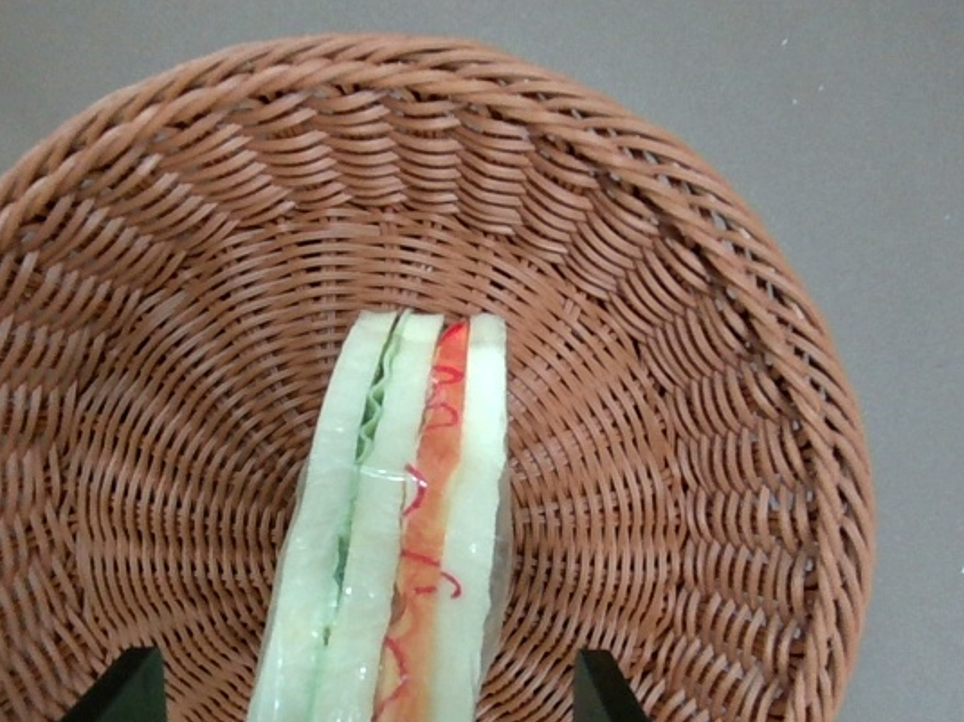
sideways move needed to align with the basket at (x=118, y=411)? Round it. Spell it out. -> nine centimetres left
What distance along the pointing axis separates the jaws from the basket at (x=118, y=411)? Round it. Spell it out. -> nine centimetres
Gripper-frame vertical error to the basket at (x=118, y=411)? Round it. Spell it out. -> five centimetres up
